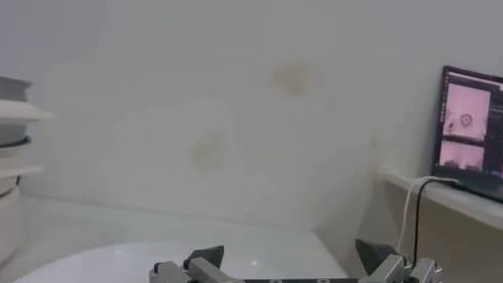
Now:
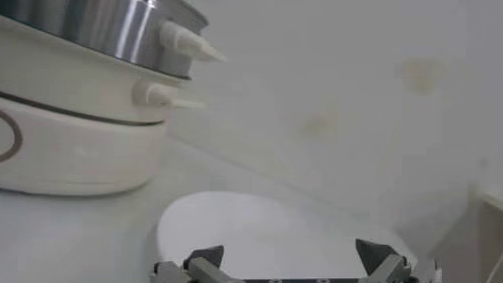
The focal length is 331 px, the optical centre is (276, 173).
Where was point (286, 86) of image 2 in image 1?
[165, 120]
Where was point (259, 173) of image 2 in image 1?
[163, 212]
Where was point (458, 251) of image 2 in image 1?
[377, 232]
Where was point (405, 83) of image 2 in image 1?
[280, 89]
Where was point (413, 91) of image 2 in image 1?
[290, 95]
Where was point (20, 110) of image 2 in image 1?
out of view
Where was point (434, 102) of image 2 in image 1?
[312, 101]
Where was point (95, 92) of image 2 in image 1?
out of view
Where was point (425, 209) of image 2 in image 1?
[335, 202]
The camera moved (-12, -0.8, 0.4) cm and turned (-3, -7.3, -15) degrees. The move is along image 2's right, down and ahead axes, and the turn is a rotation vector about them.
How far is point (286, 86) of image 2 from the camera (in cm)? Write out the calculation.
In image 1: (165, 120)
Lens distortion: small
With the camera's turn undone = (165, 120) rotated by (3, 7.3, 15) degrees = (228, 83)
Shift in x = 228 - 286 = -58 px
Pixels from centre = 228 - 276 = -48 px
Depth = (focal length * move right - pixels from centre * move ahead) / shift = (331 * (-12) - (-48) * 0.4) / (-58) = (-3972 - (-19.2)) / (-58) = -3952.8 / (-58) = 68.2 cm
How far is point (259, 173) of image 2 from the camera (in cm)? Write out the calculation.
In image 1: (163, 212)
Lens distortion: small
With the camera's turn undone = (163, 212) rotated by (3, 7.3, 15) degrees = (204, 170)
Shift in x = 204 - 259 = -55 px
Pixels from centre = 204 - 276 = -72 px
Depth = (focal length * move right - pixels from centre * move ahead) / shift = (331 * (-12) - (-72) * 0.4) / (-55) = (-3972 - (-28.8)) / (-55) = -3943.2 / (-55) = 71.7 cm
